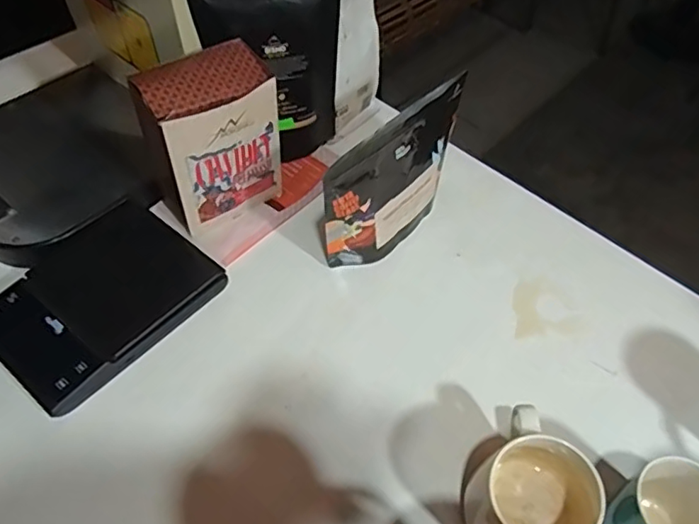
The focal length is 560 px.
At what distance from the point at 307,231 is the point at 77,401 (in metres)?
0.26

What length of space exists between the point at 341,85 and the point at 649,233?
7.054 ft

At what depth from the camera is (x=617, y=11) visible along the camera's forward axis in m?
2.28

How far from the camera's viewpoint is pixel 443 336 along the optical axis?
0.52 m

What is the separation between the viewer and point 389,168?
50.2 cm

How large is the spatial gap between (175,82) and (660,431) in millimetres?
509

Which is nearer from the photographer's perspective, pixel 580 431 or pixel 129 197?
pixel 580 431

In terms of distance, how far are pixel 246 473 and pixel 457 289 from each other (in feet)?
0.85

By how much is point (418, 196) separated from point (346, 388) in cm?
20.4

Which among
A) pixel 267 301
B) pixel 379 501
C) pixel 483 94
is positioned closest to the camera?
pixel 379 501

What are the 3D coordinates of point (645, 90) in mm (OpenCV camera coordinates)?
(1344, -780, 2444)

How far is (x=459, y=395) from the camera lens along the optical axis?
0.49 meters

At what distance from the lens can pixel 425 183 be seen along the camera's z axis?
564 millimetres

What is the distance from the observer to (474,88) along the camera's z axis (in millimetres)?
2586

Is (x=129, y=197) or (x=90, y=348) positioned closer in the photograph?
(x=90, y=348)

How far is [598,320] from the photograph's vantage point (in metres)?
0.53

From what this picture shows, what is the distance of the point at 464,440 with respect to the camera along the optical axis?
0.46m

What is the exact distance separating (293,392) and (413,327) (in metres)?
0.13

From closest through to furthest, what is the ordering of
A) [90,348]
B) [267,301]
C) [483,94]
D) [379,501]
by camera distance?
[379,501] < [90,348] < [267,301] < [483,94]

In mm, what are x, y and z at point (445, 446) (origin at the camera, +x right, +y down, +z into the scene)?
(81, 154, 461)

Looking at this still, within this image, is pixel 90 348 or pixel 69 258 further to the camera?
pixel 69 258

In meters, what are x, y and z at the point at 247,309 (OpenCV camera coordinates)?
(-0.096, 0.045, 0.539)

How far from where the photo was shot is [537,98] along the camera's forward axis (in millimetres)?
2519
